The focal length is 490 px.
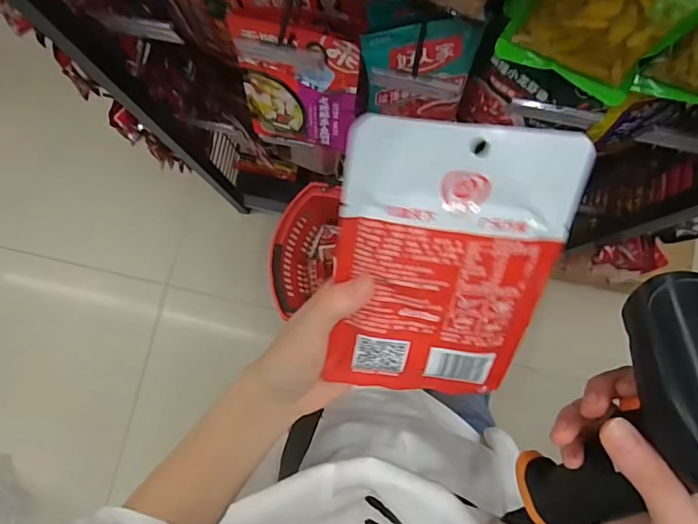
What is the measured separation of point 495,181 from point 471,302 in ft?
0.23

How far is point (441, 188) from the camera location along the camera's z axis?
0.762 ft

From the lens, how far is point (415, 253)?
0.25 m

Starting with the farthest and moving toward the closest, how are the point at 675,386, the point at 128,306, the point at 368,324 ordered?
the point at 128,306, the point at 368,324, the point at 675,386

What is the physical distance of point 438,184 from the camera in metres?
0.23

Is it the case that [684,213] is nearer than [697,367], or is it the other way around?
[697,367]

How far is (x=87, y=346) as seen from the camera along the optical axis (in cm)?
154.7

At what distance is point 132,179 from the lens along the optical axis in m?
1.53

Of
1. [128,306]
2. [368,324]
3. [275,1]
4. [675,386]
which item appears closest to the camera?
[675,386]

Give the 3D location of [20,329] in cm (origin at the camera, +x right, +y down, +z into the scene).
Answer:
(-102.5, 21.1, 152.9)

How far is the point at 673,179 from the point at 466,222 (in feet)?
2.07

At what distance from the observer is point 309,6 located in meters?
0.65

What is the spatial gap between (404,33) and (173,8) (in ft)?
1.20

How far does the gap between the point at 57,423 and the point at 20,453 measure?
0.364ft

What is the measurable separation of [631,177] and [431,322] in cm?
76.7

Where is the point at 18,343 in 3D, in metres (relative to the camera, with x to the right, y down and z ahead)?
(-1.031, 0.256, 1.528)

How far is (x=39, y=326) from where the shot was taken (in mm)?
1547

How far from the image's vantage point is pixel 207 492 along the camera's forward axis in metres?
0.33

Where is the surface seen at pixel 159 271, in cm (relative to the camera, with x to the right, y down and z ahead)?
(-60.2, 2.9, 155.4)

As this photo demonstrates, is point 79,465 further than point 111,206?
No

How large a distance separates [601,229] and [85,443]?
147.9 centimetres

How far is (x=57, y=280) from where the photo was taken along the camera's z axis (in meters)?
1.56

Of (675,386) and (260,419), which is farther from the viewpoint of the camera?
(260,419)
